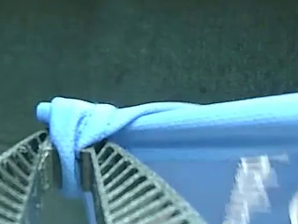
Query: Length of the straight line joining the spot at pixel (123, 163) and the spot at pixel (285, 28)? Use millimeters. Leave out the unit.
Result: 219
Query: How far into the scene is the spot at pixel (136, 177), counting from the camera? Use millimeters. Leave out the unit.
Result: 105
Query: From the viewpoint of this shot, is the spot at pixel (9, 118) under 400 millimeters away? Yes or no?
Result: Yes
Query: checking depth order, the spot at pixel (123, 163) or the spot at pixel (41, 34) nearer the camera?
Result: spot at pixel (123, 163)
